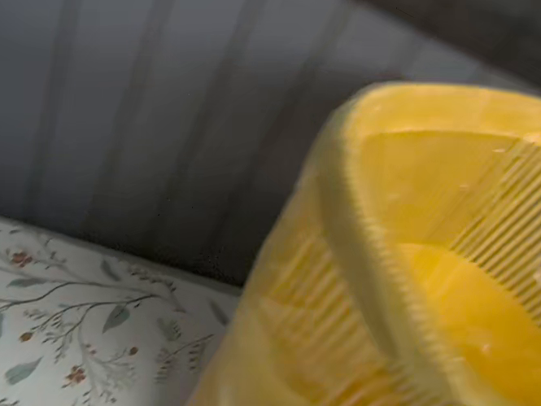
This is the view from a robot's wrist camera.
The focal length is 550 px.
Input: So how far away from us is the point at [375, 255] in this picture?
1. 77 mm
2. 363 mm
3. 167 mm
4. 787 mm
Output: 3
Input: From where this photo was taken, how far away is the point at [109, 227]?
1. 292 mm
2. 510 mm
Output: 2
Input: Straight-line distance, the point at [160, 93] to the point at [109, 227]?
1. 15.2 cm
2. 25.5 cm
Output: 1
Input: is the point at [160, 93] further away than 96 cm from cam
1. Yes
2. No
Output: 2
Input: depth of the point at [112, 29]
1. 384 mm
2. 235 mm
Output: 1
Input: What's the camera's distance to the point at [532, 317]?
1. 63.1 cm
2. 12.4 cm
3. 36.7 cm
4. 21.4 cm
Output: 3
